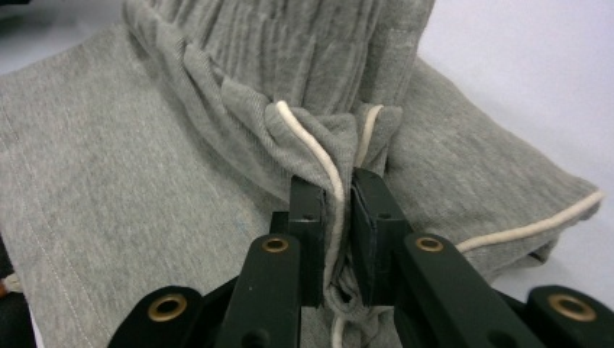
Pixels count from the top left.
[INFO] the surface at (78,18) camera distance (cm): 23.4
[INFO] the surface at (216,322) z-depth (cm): 6.2
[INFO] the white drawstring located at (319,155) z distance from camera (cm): 9.0
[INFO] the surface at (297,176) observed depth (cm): 9.7
